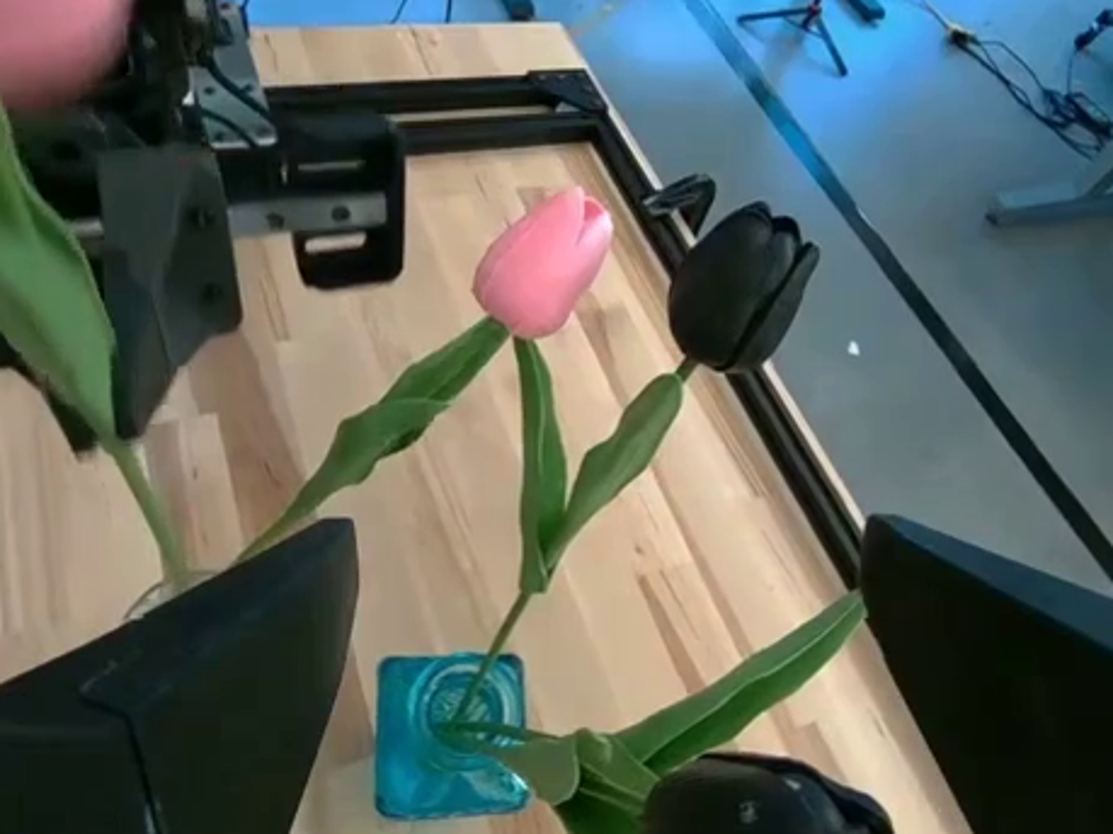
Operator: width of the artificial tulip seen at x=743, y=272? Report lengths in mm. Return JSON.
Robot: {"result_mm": 34}
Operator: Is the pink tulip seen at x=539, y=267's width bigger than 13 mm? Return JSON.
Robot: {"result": true}
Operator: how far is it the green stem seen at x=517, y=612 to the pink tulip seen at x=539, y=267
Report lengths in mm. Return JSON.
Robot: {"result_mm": 137}
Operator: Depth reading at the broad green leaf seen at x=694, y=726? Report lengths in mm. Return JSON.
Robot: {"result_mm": 225}
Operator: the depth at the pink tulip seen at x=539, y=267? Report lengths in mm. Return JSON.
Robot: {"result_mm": 221}
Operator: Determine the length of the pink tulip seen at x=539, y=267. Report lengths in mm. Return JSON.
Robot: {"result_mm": 43}
